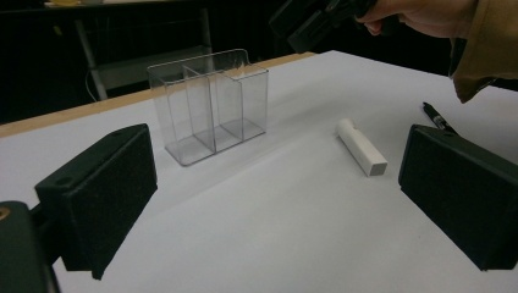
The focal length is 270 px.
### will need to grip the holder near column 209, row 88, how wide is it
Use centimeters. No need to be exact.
Roughly 13cm.

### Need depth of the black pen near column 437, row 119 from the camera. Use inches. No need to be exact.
About 15in from the camera.

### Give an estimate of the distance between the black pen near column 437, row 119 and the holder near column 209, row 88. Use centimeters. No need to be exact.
Around 33cm.

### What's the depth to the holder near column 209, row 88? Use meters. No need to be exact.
I'd say 0.28m.

